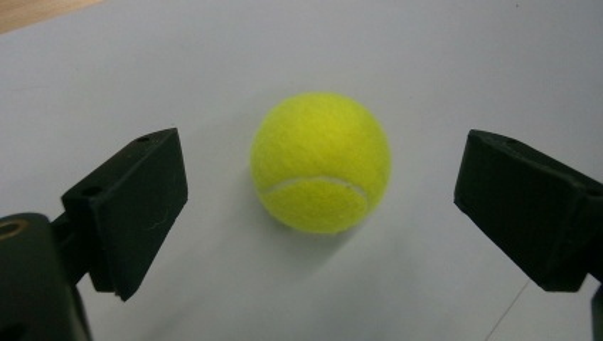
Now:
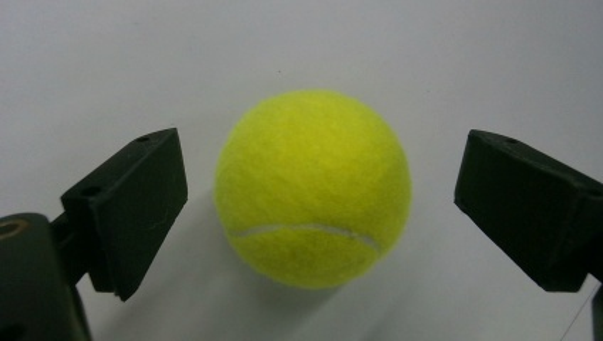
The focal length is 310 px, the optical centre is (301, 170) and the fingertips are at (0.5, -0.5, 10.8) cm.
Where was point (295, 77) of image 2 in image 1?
[303, 87]
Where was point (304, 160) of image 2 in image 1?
[315, 135]
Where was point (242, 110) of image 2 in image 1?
[263, 112]
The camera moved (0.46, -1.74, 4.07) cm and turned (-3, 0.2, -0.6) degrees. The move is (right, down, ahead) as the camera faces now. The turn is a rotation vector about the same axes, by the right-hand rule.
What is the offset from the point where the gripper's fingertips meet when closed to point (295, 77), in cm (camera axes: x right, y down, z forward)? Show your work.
Match in image 1: (303, 87)
Lens distortion: small
With the camera's turn undone = (303, 87) rotated by (3, -0.2, 0.6) degrees = (303, 69)
Disparity in x = 303 - 295 = 8 px, too small to triangulate
Depth by eye: about 15.7 cm
Right of the camera = (x - centre x) * depth / focal length = (295 - 301) * 15.7 / 310 = -0.3 cm
Down from the camera = (y - centre y) * depth / focal length = (77 - 170) * 15.7 / 310 = -4.7 cm
Offset = (right, down, depth) - fingertips = (-0.3, -4.7, 15.7) - (0.5, -0.5, 10.8) = (-0.8, -4.2, 4.9) cm
If I closed now, would that point be between the fingertips? no
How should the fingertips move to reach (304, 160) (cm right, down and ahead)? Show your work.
Match in image 1: (315, 135)
Lens distortion: small
With the camera's turn undone = (315, 135) rotated by (3, -0.2, 0.6) degrees = (314, 119)
Disparity in y = 119 - 160 = -41 px
Pixels from centre = 119 - 170 = -51 px
Depth = (focal length * move down - pixels from centre * move ahead) / disparity = (310 * (-1.74) - (-51) * 4.07) / (-41) = (-539.4 - (-207.57)) / (-41) = -331.83 / (-41) = 8.1 cm
Right of the camera = (x - centre x) * depth / focal length = (304 - 301) * 8.1 / 310 = 0.1 cm
Down from the camera = (y - centre y) * depth / focal length = (160 - 170) * 8.1 / 310 = -0.3 cm
Offset = (right, down, depth) - fingertips = (0.1, -0.3, 8.1) - (0.5, -0.5, 10.8) = (-0.4, 0.2, -2.7) cm
If I closed now, would that point be between the fingertips? maybe
